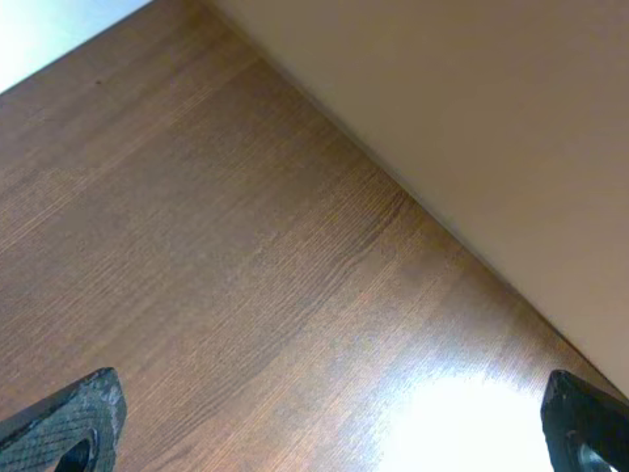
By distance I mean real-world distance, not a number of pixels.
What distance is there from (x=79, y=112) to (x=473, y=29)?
0.43m

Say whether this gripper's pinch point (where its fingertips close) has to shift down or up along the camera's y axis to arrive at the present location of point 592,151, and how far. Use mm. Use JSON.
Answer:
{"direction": "up", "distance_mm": 100}

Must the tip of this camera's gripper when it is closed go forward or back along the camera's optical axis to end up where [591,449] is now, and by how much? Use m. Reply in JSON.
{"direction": "back", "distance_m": 0.019}

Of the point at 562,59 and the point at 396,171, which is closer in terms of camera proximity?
the point at 562,59

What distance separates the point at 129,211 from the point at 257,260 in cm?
15.0

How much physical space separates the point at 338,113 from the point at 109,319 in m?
0.35

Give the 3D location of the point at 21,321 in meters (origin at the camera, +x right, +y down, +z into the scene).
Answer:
(-0.288, 0.085, 0.431)

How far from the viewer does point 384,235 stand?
0.51 meters

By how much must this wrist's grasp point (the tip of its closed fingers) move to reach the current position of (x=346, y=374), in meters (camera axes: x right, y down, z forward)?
(0.031, 0.116, 0.368)

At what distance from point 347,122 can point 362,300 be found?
21.9 cm

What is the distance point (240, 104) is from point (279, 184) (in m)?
0.12

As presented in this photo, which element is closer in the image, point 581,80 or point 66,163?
point 581,80

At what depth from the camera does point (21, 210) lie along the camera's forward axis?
0.46m

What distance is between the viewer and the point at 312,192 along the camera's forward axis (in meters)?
0.51

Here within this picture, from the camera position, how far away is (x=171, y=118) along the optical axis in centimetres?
51.3

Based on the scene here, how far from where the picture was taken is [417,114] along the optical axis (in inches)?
16.92

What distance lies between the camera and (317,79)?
50.8 centimetres

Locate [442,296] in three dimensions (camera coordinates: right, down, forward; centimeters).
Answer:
(15.4, 7.3, 50.3)

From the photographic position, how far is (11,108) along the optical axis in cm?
48.8

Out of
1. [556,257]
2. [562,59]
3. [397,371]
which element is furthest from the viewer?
[397,371]

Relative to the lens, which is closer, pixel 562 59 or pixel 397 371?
pixel 562 59

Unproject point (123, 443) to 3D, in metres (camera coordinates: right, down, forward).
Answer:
(-0.182, 0.199, 0.415)

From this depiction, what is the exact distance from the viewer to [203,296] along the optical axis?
0.46m

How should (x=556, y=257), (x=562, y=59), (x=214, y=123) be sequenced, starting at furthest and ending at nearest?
(x=214, y=123) > (x=556, y=257) > (x=562, y=59)

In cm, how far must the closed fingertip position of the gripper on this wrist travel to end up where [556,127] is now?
32.2

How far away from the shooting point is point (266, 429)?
1.430 ft

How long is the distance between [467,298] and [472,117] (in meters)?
0.23
